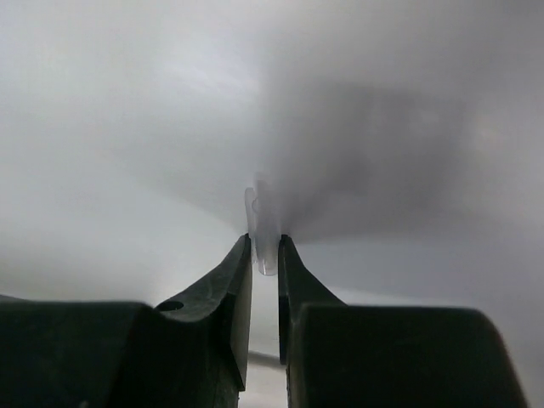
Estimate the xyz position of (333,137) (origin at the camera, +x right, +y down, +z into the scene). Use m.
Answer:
(0.018, -0.022, 0.114)

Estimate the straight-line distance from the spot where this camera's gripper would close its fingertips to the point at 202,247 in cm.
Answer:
3.5

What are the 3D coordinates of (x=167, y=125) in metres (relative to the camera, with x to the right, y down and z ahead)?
(-0.040, -0.027, 0.120)

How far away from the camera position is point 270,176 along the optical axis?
0.13 meters

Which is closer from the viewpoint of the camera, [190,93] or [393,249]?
[190,93]

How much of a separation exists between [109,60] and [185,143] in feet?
0.12

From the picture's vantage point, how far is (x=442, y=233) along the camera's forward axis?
136 mm

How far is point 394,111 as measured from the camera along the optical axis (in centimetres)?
10.5

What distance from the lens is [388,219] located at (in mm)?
135

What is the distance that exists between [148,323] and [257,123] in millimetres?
85

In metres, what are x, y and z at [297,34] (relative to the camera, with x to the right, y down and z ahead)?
(0.005, -0.047, 0.093)

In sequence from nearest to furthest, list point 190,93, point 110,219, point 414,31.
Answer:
point 414,31
point 190,93
point 110,219

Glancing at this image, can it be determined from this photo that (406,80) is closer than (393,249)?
Yes

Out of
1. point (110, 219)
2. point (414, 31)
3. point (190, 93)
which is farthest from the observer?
point (110, 219)

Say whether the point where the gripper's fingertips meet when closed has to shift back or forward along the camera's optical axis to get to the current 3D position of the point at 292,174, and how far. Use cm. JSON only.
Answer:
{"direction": "back", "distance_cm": 2.3}

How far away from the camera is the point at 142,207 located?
0.15m

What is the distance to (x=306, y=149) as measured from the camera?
0.388 feet

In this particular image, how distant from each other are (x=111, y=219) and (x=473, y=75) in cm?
15.7

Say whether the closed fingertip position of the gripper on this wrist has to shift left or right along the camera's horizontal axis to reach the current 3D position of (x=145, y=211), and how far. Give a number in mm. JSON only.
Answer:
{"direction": "left", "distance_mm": 55}

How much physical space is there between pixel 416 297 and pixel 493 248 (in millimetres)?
47

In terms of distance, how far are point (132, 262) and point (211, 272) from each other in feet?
0.33

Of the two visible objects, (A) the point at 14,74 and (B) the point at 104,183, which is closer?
(A) the point at 14,74

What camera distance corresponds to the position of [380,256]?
151 millimetres

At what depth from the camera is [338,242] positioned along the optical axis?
148mm

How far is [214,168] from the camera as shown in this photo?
5.11 inches

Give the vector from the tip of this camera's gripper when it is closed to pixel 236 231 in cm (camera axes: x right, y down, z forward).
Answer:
(-1.4, -0.5, 0.3)

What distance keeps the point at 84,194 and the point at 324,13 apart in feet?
0.41
